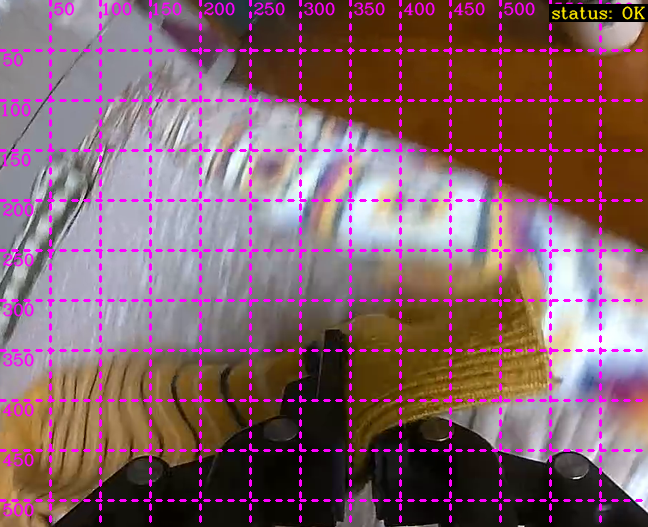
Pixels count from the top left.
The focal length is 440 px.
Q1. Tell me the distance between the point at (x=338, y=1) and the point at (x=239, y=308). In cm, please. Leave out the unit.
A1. 226

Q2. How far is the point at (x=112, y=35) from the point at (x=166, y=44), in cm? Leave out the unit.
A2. 30

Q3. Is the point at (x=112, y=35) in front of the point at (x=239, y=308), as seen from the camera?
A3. No.

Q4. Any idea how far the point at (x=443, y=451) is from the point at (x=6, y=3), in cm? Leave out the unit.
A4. 238

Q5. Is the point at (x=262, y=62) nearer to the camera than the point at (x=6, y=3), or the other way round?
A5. point at (x=6, y=3)

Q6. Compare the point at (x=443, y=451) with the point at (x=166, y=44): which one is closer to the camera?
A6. point at (x=443, y=451)

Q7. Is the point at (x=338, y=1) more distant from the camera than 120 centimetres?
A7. Yes.

